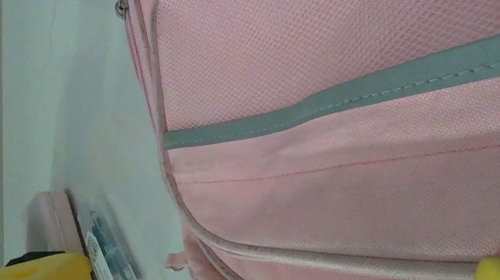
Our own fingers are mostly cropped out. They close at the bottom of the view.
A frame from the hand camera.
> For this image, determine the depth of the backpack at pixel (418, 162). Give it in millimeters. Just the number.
109
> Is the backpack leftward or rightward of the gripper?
right
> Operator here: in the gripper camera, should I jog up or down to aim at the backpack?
up
